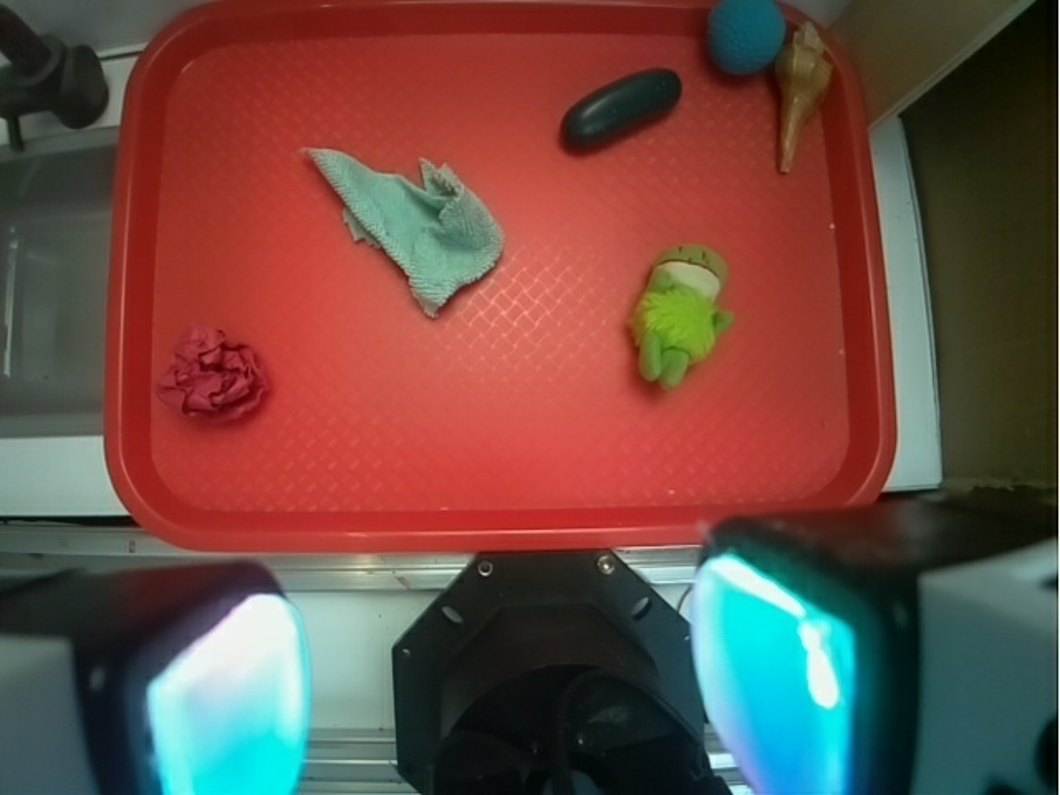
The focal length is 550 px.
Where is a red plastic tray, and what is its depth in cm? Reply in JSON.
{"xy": [497, 489], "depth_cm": 27.8}
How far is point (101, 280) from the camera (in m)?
0.285
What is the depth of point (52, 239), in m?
0.286
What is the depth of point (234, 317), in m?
0.280
